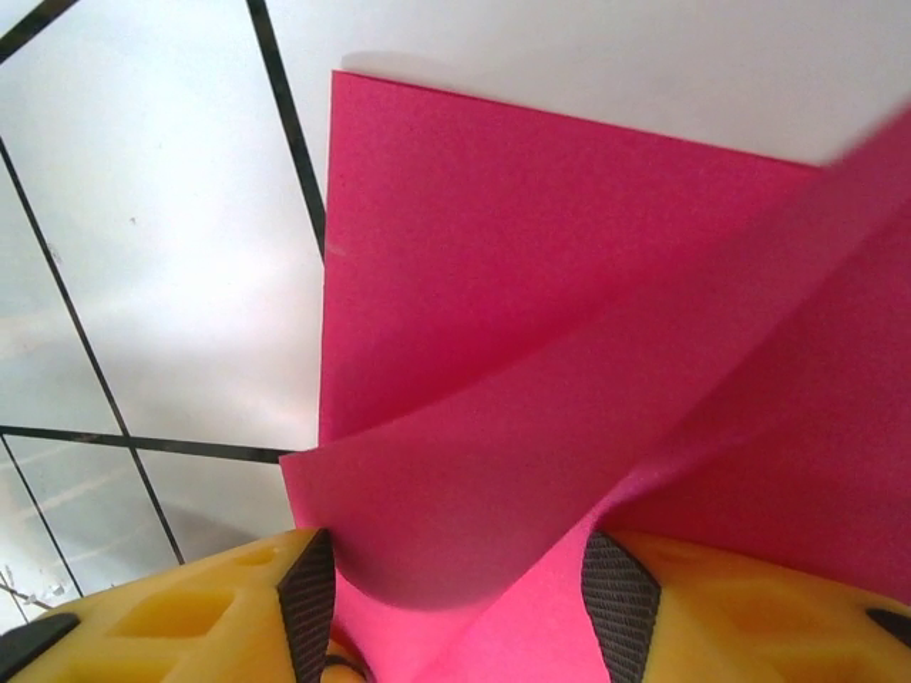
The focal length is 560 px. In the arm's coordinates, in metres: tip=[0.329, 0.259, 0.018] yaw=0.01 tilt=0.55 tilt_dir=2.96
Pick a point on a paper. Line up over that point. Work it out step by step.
Paper: pixel (541, 470)
Going straight down, the gripper lands at: (471, 550)
Offset right in the picture ≈ 0.011 m
Offset up in the picture ≈ 0.018 m
Picture right, in the arm's axes = (cos(yaw), sin(yaw)) = (cos(0.01), sin(0.01)) = (1.000, 0.010)
Picture up, in the arm's axes = (-sin(yaw), cos(yaw)) = (-0.010, 1.000)
Move = offset right × picture right + offset up × picture up = 0.011 × (1.000, 0.010) + 0.018 × (-0.010, 1.000) = (0.011, 0.018) m
Goal = tip + move = (0.329, 0.259) + (0.011, 0.018) = (0.340, 0.277) m
Length of the move = √(0.011² + 0.018²) = 0.021 m
Already lined up (within 0.02 m)? 0.021 ≥ 0.02, so no
